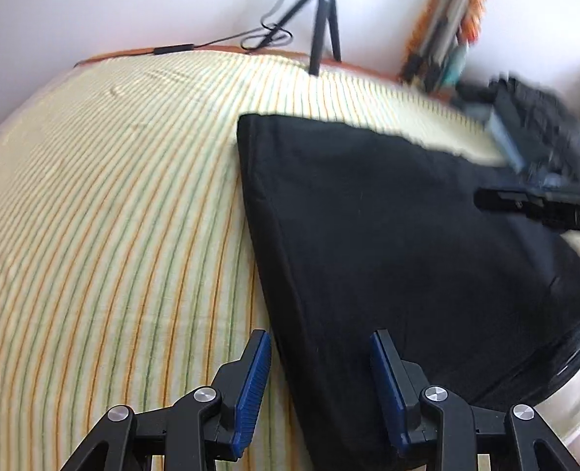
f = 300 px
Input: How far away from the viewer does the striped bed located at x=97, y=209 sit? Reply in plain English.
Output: Looks like 6.6 inches.
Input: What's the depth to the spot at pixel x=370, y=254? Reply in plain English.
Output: Looks like 6.1 inches.
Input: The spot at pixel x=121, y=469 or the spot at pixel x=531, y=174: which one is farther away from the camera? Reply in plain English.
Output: My answer is the spot at pixel x=531, y=174.
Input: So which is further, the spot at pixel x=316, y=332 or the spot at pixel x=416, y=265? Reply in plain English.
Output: The spot at pixel x=416, y=265 is farther.
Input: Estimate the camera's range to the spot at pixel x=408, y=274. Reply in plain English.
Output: 5.9 inches from the camera.
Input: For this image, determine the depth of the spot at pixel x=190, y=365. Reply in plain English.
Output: I'd say 4.7 inches.
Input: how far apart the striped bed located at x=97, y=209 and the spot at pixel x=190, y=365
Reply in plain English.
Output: Around 4.8 inches, point to point.
